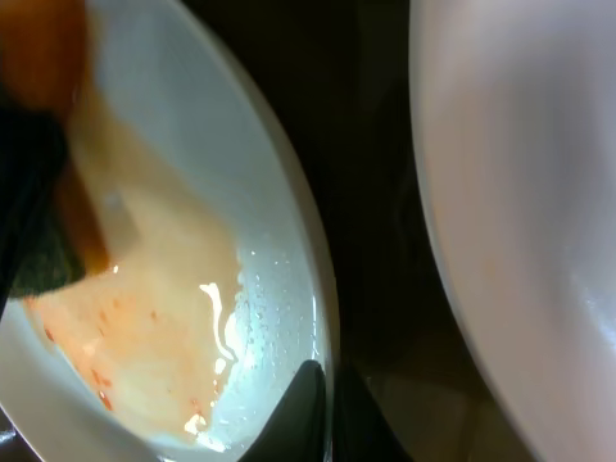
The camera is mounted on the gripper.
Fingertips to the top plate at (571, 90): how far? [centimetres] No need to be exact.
7
